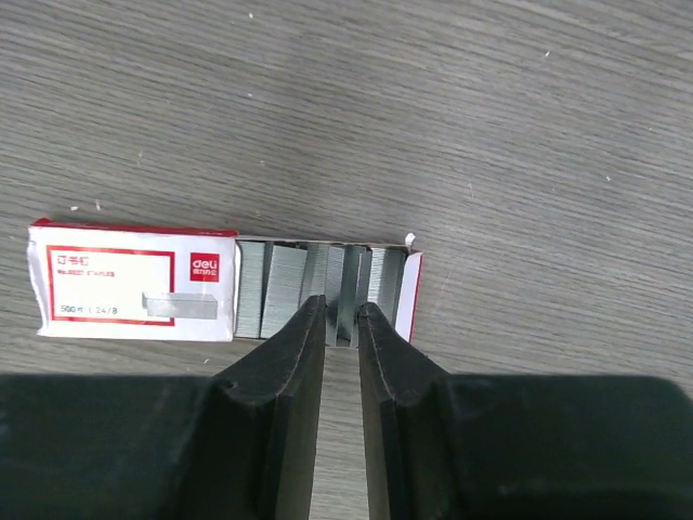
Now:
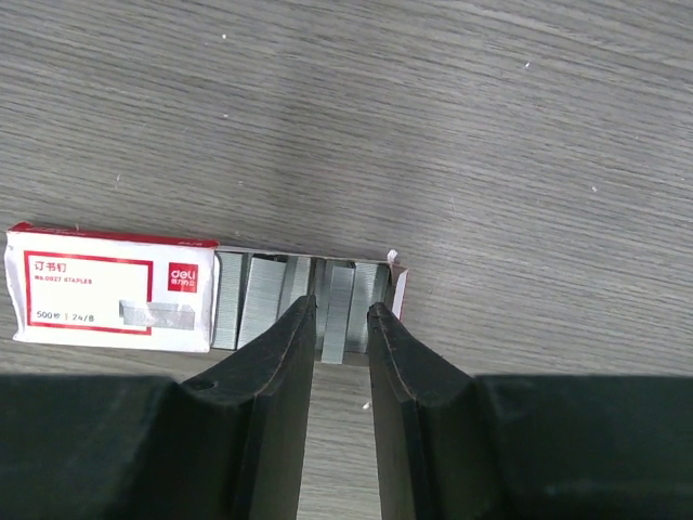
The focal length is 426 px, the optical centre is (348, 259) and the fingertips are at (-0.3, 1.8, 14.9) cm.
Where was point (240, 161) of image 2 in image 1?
[263, 141]
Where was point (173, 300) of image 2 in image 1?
[196, 290]
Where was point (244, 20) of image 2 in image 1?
[271, 1]
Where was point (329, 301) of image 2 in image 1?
[348, 286]
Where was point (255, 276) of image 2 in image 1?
[276, 264]
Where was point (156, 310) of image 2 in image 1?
[179, 300]
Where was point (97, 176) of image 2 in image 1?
[119, 151]
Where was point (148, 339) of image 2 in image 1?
[172, 330]
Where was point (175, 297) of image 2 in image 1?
[198, 287]
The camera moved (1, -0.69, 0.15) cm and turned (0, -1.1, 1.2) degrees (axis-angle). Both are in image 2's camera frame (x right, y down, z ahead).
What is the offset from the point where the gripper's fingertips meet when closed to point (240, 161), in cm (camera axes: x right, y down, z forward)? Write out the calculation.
Match in image 1: (263, 141)
Lens distortion: small
With the camera's turn undone = (263, 141) rotated by (0, 1.1, -1.2) degrees = (269, 143)
Disparity in x = 269 − 240 = 29 px
Pixels from centre = 269 − 348 = -79 px
Depth = (focal length × move right − pixels from centre × move ahead) ÷ disparity = (426 × 1 − (-79) × 0.15) ÷ 29 = (426 − (-11.85)) ÷ 29 = 437.85 ÷ 29 = 15.1 cm
Right of the camera = (x − centre x) × depth ÷ focal length = (240 − 348) × 15.1 ÷ 426 = -3.8 cm
Down from the camera = (y − centre y) × depth ÷ focal length = (161 − 259) × 15.1 ÷ 426 = -3.5 cm
Offset = (right, down, depth) − fingertips = (-3.8, -3.5, 15.1) − (-0.3, 1.8, 14.9) = (-3.5, -5.3, 0.2) cm
Would closing now pinch that exact spot? no
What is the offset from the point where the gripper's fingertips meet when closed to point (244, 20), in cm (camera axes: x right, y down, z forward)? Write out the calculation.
Match in image 1: (271, 1)
Lens distortion: small
With the camera's turn undone = (271, 1) rotated by (0, 1.1, -1.2) degrees = (274, 3)
Disparity in x = 274 − 244 = 30 px
Pixels from centre = 274 − 348 = -74 px
Depth = (focal length × move right − pixels from centre × move ahead) ÷ disparity = (426 × 1 − (-74) × 0.15) ÷ 30 = (426 − (-11.1)) ÷ 30 = 437.1 ÷ 30 = 14.6 cm
Right of the camera = (x − centre x) × depth ÷ focal length = (244 − 348) × 14.6 ÷ 426 = -3.6 cm
Down from the camera = (y − centre y) × depth ÷ focal length = (20 − 259) × 14.6 ÷ 426 = -8.2 cm
Offset = (right, down, depth) − fingertips = (-3.6, -8.2, 14.6) − (-0.3, 1.8, 14.9) = (-3.3, -10.0, -0.3) cm
Would closing now pinch that exact spot? no
